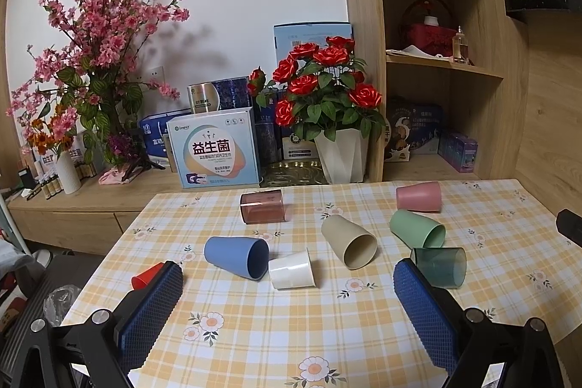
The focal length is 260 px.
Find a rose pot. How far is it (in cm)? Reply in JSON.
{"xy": [340, 155], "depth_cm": 70.0}
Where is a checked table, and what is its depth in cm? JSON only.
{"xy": [246, 333], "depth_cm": 33.6}
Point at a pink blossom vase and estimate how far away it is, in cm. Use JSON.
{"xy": [68, 172], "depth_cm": 89.1}
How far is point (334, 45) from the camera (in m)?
0.591
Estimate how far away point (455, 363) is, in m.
0.055
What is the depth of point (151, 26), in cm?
72.5
